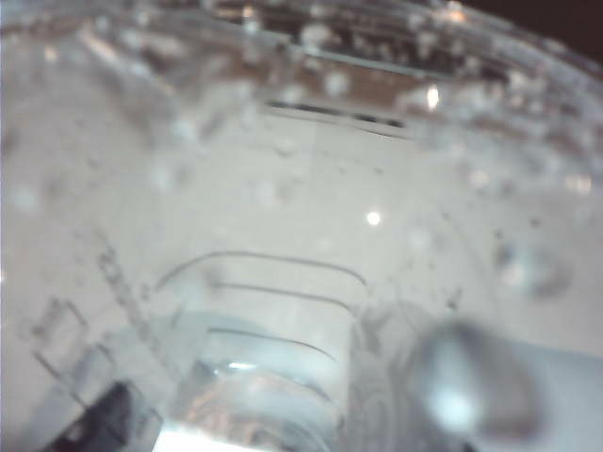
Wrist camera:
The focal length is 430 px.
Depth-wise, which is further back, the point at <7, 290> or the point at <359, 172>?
the point at <359, 172>
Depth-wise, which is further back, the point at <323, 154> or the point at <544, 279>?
the point at <323, 154>
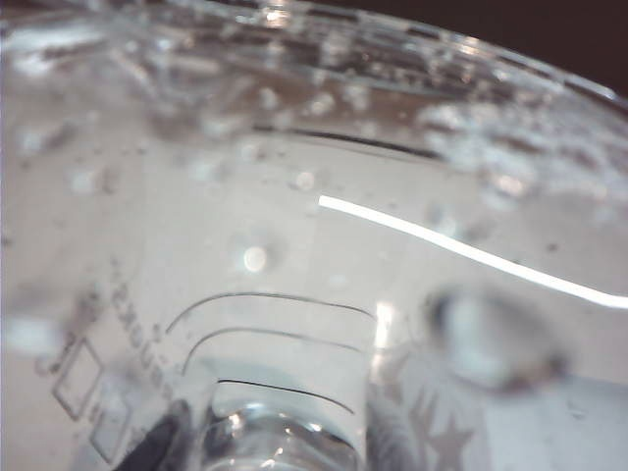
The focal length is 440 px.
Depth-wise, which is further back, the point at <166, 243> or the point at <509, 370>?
the point at <166, 243>
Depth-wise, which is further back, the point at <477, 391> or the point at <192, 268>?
the point at <192, 268>
